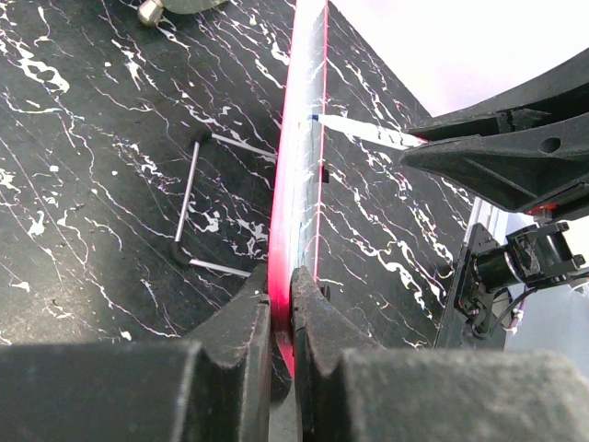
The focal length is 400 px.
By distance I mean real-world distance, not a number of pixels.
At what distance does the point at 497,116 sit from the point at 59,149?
336 mm

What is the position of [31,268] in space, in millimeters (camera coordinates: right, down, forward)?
(-197, 36, 292)

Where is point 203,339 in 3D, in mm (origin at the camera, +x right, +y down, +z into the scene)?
(-18, 24, 78)

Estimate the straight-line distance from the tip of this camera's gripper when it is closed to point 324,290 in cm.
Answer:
30.1

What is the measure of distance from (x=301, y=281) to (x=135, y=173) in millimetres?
300

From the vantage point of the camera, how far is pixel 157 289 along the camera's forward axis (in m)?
0.341

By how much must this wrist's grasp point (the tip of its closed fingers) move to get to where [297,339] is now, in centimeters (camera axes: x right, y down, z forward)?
(0.6, 0.6, -6.5)

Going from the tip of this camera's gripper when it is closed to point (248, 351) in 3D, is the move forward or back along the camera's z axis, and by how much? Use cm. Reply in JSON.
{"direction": "back", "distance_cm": 7.9}

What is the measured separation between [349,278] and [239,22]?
0.377 m

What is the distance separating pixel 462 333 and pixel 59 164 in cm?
53.7

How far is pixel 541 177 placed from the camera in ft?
0.742

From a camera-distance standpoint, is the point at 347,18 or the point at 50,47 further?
the point at 347,18

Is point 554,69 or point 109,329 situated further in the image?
point 109,329

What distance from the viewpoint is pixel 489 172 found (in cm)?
23.2

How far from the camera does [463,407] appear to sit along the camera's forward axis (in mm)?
31

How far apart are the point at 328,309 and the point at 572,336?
874mm

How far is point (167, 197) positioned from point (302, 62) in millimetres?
273

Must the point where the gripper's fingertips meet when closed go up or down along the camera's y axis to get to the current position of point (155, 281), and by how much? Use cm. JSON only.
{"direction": "down", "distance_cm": 3.3}

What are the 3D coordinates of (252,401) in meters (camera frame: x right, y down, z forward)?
(-0.006, 0.028, 0.060)

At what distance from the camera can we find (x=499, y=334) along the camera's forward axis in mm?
616

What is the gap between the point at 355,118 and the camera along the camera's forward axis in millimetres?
620

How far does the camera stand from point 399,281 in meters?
0.529

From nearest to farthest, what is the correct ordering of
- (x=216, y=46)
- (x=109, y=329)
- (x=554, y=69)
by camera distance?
(x=554, y=69)
(x=109, y=329)
(x=216, y=46)

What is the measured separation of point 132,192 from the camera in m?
0.361

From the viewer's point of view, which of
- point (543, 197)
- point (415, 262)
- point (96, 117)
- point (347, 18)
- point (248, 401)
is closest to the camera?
point (248, 401)

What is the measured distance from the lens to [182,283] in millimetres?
356

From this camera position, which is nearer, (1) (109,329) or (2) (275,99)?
(1) (109,329)
